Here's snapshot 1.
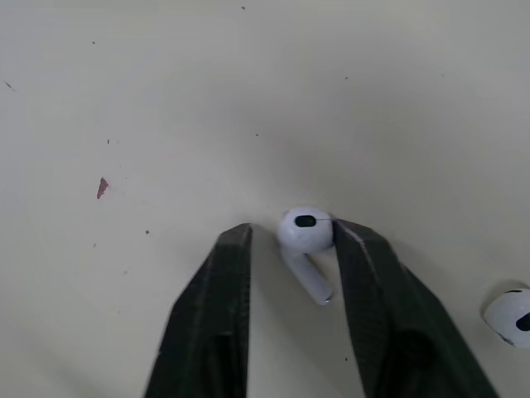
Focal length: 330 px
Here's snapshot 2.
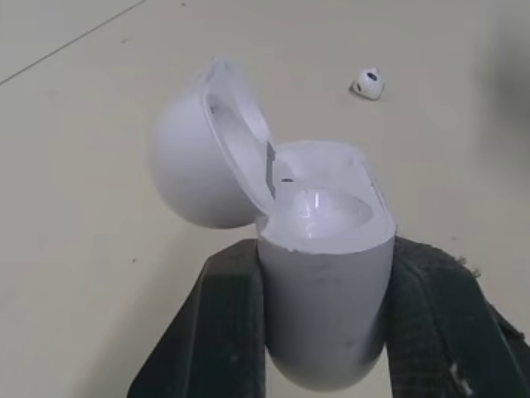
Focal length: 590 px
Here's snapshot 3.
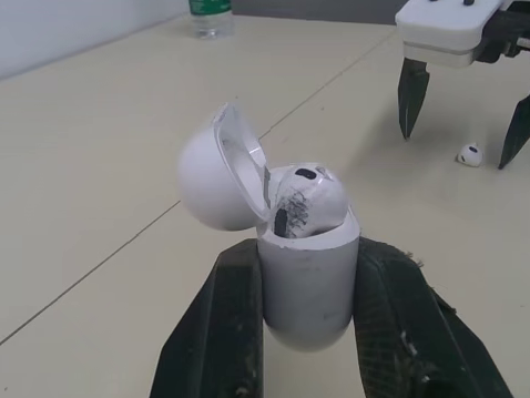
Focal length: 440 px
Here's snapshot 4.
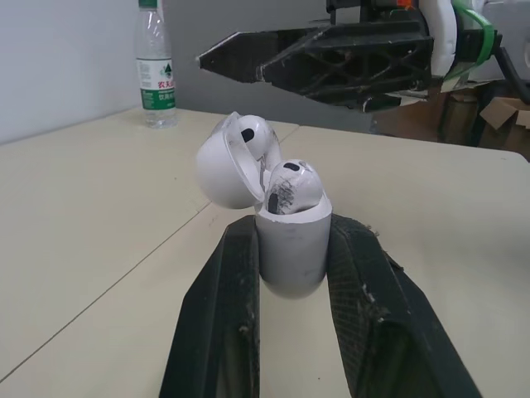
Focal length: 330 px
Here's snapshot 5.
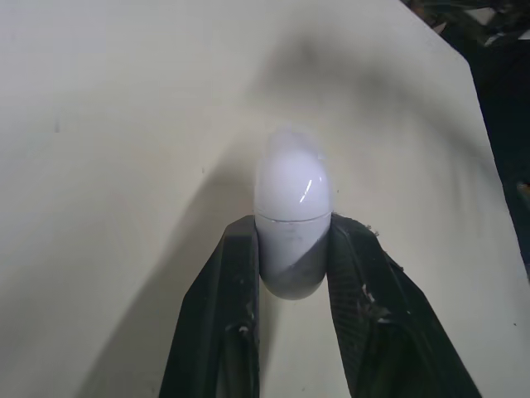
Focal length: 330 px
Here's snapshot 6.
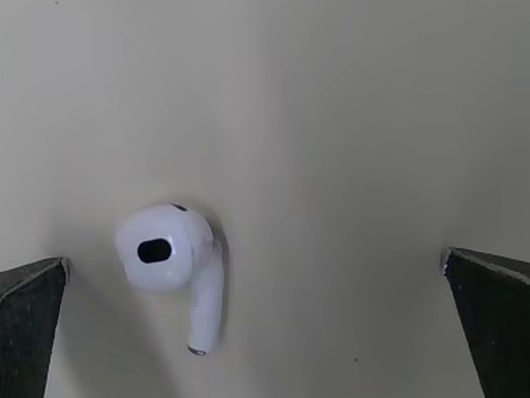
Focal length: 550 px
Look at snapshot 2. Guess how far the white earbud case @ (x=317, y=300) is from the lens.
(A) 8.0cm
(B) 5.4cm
A
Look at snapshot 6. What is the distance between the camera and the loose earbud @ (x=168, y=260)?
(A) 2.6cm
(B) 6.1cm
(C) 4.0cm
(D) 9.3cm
D
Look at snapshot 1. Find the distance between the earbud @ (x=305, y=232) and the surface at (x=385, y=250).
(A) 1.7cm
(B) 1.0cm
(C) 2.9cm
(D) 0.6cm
C
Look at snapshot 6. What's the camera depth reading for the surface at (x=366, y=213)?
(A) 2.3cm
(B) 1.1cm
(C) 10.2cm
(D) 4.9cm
C
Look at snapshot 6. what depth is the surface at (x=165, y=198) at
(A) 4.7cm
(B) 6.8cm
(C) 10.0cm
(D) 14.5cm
C
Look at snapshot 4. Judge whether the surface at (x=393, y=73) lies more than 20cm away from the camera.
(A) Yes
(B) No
B
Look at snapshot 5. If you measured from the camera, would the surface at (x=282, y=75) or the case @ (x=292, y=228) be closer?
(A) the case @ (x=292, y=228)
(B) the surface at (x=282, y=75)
A
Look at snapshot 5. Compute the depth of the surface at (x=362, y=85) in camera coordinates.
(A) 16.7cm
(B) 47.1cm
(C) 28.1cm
C
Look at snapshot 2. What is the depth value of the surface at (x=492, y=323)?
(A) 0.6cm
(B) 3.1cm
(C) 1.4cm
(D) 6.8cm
D
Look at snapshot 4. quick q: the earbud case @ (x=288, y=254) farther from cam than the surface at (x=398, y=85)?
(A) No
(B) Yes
A
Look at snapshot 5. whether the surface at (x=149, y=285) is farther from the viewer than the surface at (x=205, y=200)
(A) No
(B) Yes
A
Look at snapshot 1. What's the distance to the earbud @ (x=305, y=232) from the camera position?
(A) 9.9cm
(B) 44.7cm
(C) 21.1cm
A
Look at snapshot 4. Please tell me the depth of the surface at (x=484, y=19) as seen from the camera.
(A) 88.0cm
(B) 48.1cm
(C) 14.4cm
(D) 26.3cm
C
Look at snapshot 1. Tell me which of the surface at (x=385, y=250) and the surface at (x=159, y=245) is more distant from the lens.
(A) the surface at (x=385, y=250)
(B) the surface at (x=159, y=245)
B
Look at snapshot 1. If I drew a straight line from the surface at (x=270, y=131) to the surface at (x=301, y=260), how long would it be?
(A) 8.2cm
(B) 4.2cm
B
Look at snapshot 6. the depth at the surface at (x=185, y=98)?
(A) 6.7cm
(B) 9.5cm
B
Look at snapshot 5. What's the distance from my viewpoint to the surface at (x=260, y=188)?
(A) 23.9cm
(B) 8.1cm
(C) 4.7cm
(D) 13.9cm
B
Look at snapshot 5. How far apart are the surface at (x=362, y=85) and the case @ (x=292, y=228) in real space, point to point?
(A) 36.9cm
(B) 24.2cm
B
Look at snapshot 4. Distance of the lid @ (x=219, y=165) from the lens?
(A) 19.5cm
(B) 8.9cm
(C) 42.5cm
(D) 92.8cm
B
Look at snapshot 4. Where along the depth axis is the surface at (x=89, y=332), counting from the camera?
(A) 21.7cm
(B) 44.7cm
A
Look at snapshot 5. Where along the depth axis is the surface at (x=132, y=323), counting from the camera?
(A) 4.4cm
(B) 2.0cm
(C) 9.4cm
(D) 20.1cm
C
